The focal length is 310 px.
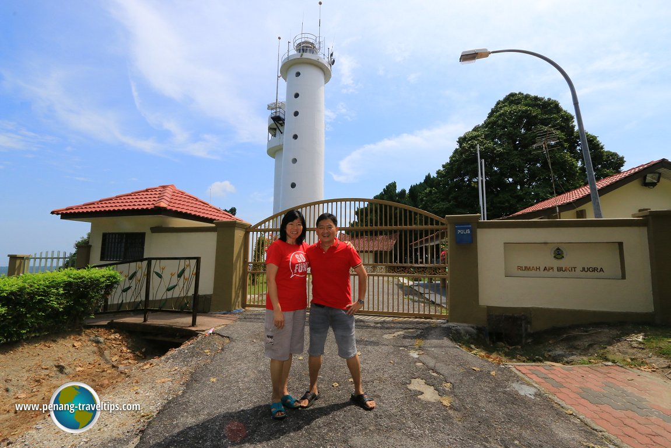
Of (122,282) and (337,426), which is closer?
(337,426)

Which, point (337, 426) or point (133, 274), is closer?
point (337, 426)

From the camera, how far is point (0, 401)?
12.3ft

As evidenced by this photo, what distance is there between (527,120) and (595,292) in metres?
18.5

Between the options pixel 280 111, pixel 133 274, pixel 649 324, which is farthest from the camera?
pixel 280 111

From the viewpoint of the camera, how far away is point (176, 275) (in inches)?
295

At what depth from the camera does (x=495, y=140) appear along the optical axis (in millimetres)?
20641

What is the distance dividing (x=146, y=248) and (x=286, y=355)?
21.8 feet

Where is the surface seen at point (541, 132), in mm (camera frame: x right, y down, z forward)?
(9785, -4318, 14594)

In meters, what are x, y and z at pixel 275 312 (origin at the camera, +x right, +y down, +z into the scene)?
(-0.52, 0.75, 2.63)

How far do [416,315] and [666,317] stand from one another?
4.07 meters

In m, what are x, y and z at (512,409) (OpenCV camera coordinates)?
(1.74, 1.82, 3.04)

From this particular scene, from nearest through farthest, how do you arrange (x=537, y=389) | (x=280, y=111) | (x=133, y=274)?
(x=537, y=389) < (x=133, y=274) < (x=280, y=111)

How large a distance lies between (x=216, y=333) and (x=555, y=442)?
15.4 ft

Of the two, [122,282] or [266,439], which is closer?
[266,439]

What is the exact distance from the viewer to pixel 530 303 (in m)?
5.77

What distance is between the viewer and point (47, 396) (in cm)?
392

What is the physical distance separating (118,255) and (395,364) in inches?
305

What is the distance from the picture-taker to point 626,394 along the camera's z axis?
343cm

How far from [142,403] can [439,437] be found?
112 inches

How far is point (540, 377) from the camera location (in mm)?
3828

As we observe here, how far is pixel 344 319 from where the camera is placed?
9.50 feet

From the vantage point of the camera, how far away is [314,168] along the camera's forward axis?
18.7 meters
